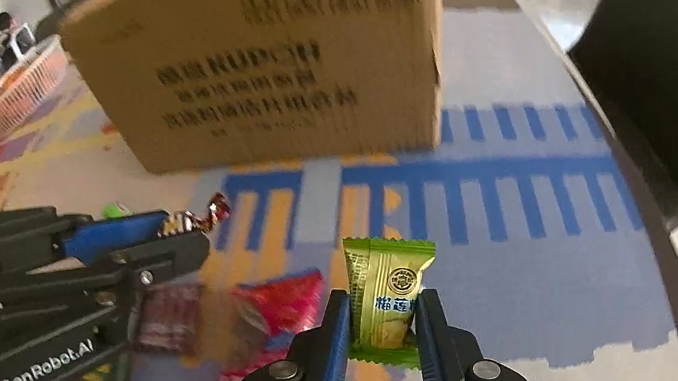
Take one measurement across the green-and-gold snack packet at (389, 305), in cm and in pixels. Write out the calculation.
Real span: about 3.6 cm
Opposite edges: (389, 239), (389, 350)
Span in the image = 350 - 239 = 111 px
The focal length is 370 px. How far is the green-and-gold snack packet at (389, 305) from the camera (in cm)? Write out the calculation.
Depth = focal length * real span / span in the image = 370 * 3.6 / 111 = 12.0 cm
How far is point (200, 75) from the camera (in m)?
0.182
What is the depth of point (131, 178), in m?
0.263
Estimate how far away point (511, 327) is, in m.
0.168
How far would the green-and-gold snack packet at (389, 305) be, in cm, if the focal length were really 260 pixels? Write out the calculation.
Depth = focal length * real span / span in the image = 260 * 3.6 / 111 = 8.4 cm
